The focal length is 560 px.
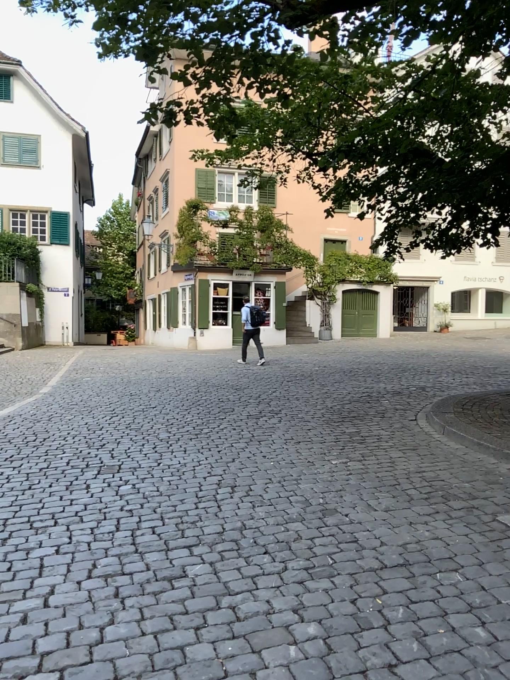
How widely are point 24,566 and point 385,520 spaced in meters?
2.21

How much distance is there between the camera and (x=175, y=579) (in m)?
2.95

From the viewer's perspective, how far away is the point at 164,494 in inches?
167

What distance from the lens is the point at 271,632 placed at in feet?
8.07

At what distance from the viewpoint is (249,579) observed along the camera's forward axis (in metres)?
2.93

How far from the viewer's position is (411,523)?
3.64 meters

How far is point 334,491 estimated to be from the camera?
4250 mm

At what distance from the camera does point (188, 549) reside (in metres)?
3.30

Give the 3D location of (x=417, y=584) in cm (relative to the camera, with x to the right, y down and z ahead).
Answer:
(82, 125, 287)

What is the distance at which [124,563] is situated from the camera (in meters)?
3.13

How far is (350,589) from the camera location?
2812 mm

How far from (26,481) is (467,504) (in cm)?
338

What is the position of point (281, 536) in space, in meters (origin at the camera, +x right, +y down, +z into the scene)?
(0.16, 1.22, 3.46)

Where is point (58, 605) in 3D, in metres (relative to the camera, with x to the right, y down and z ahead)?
(-0.95, 1.28, 2.70)
